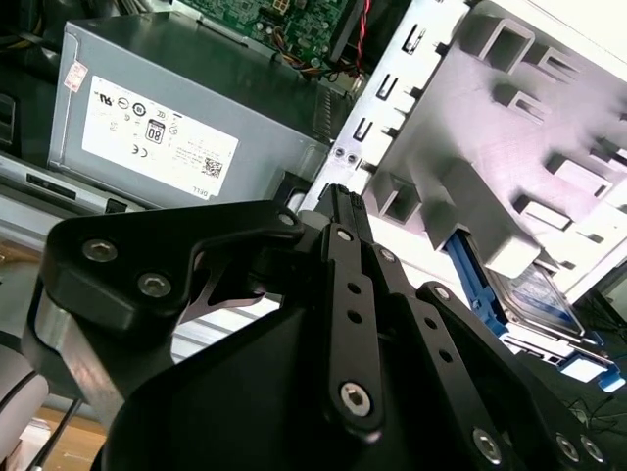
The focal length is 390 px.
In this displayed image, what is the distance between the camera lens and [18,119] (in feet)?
0.683

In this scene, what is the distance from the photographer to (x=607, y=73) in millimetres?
320

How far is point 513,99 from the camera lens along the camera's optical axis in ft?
1.022

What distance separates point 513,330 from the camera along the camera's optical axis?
274 millimetres

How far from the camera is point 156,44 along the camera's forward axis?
0.211 m

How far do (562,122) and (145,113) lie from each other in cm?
34.3

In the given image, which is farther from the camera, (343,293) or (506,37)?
(506,37)

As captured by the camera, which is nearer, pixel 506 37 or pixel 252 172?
pixel 252 172

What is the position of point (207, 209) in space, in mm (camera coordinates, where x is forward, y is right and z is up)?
(102, -28, 6)

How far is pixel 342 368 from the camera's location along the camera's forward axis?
69 mm

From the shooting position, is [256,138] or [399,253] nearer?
[256,138]

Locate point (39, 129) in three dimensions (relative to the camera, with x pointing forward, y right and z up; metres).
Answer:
(0.264, -0.188, 0.072)

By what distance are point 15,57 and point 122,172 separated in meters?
0.208

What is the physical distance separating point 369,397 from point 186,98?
177 millimetres

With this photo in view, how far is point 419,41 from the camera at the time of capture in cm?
16.4

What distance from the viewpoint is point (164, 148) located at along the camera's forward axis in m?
0.210

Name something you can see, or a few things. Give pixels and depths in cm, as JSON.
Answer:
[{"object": "disk", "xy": [534, 295], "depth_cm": 31.8}]

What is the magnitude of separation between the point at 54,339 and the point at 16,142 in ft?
0.620
